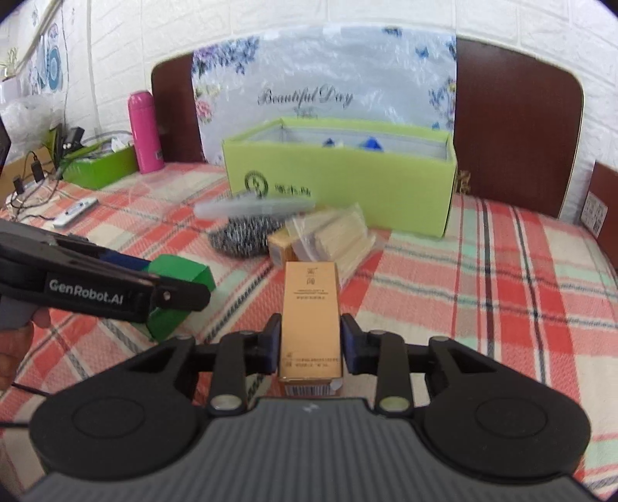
If you stretched a string from pixel (270,184) straight to pixel (415,306), how long would it be? Tell me briefly.
Answer: I'd say 22.0 cm.
If you stretched a string from pixel (512,249) straight to pixel (241,418), how long would it be? Tell me briefly.
Answer: I'd say 33.1 cm.
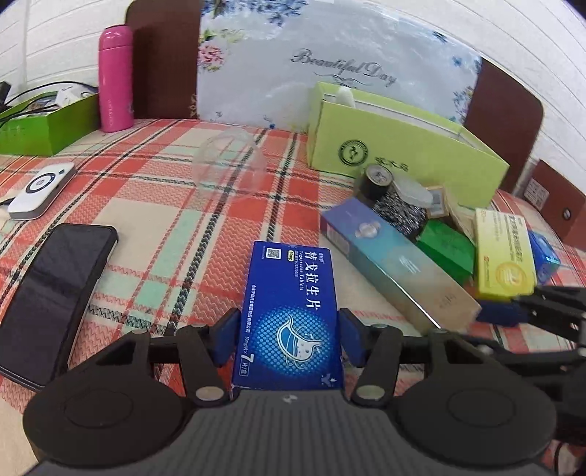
If you stretched a string from pixel (326,41) straight to pixel (400,104), how long would it be? Tell me briefly.
Answer: I'd say 16.1 cm.
If you stretched a string from pixel (171,41) straight to pixel (359,331), how long would it be? Tell me briefly.
Answer: I'd say 50.6 cm.
